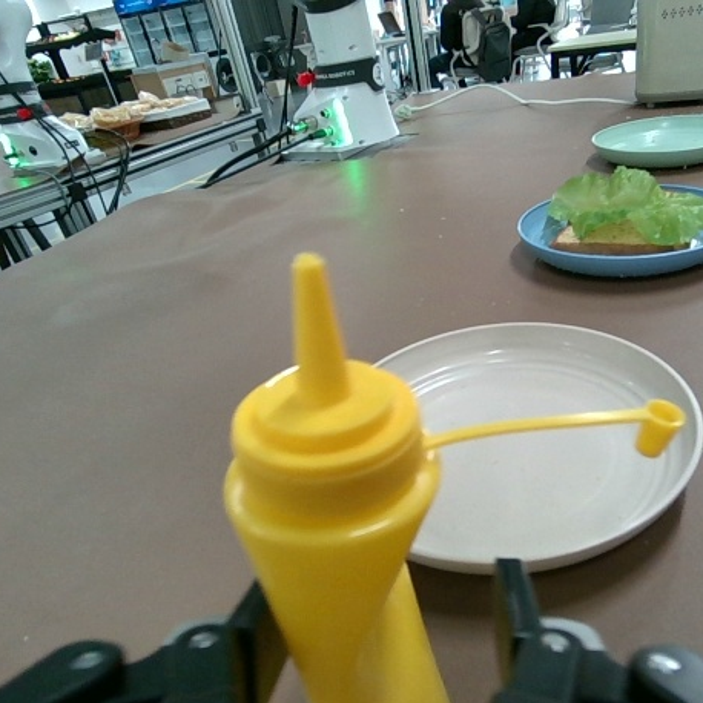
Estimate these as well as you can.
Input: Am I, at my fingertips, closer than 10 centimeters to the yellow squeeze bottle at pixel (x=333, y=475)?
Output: Yes.
